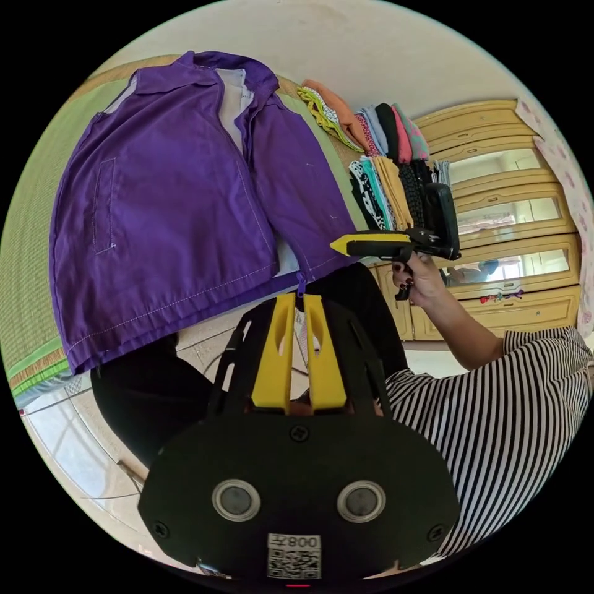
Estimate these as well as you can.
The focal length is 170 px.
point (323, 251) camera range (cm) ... 35.2
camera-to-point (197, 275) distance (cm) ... 18.5
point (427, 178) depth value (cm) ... 58.9
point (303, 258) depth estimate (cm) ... 31.3
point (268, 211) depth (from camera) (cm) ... 27.1
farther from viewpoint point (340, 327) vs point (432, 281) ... point (432, 281)
